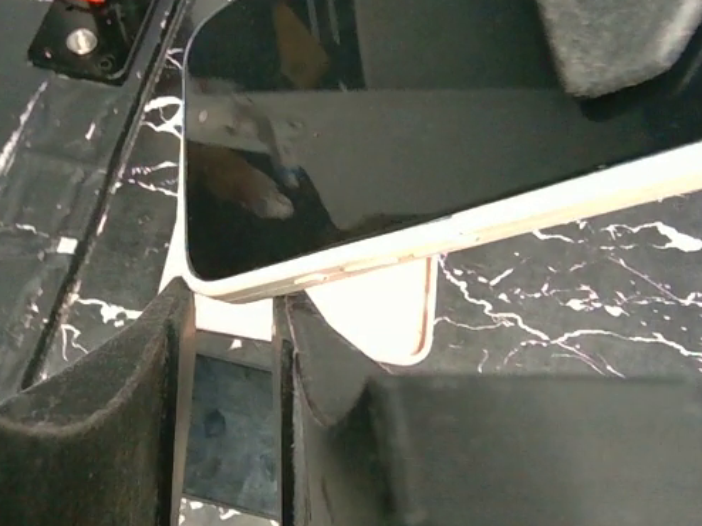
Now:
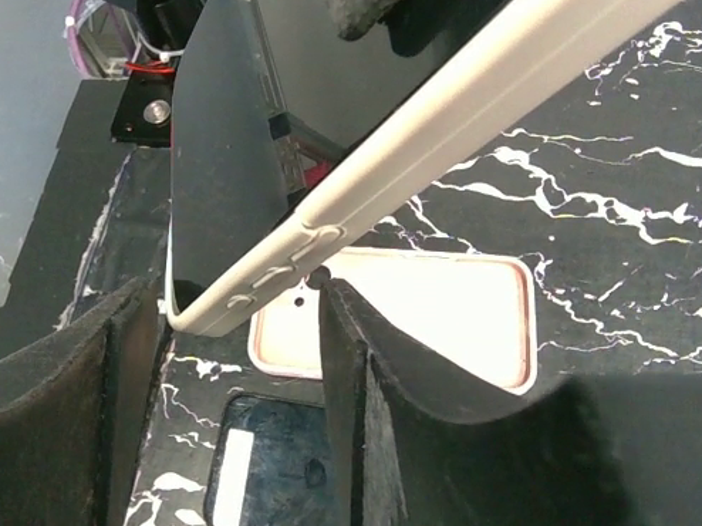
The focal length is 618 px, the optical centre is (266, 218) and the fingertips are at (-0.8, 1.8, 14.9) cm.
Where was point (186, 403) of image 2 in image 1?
[87, 346]
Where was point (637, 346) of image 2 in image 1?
[517, 328]
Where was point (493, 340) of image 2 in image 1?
[397, 313]
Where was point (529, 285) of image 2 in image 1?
[432, 264]
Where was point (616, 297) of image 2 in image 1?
[505, 283]
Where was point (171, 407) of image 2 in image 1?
[70, 349]
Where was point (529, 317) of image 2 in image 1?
[429, 294]
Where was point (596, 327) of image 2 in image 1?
[485, 308]
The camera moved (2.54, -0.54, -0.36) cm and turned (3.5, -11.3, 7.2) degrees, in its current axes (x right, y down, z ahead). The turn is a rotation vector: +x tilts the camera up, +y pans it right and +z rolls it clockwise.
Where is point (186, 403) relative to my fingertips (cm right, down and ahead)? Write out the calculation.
Same point in image 1: (87, 346)
Lens distortion: small
Without the rotation = (87, 346) rotated by (-3.5, 11.3, -7.2) degrees = (231, 394)
Disparity in x = 231 - 186 = 45 px
Pixels from centre = 231 - 266 = -35 px
Depth = (focal length × move right - pixels from centre × move ahead) / disparity = (618 × 2.54 - (-35) × (-0.36)) / 45 = (1569.72 - 12.6) / 45 = 1557.12 / 45 = 34.6 cm
Right of the camera = (x - centre x) × depth / focal length = (186 - 266) × 34.6 / 618 = -4.5 cm
Down from the camera = (y - centre y) × depth / focal length = (403 - 218) × 34.6 / 618 = 10.4 cm
Offset = (right, down, depth) - fingertips = (-4.5, 10.4, 34.6) - (-0.8, 1.8, 14.9) = (-3.7, 8.6, 19.7) cm
Between the fingers? no
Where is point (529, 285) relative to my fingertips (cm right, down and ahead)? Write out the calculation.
Same point in image 1: (432, 264)
Lens distortion: small
Without the rotation = (432, 264) rotated by (-3.5, 11.3, -7.2) degrees = (581, 276)
Disparity in x = 581 - 529 = 52 px
Pixels from centre = 581 - 266 = 315 px
Depth = (focal length × move right - pixels from centre × move ahead) / disparity = (618 × 2.54 - 315 × (-0.36)) / 52 = (1569.72 - (-113.4)) / 52 = 1683.12 / 52 = 32.4 cm
Right of the camera = (x - centre x) × depth / focal length = (529 - 266) × 32.4 / 618 = 13.8 cm
Down from the camera = (y - centre y) × depth / focal length = (285 - 218) × 32.4 / 618 = 3.5 cm
Offset = (right, down, depth) - fingertips = (13.8, 3.5, 32.4) - (-0.8, 1.8, 14.9) = (14.6, 1.7, 17.5) cm
Between the fingers? no
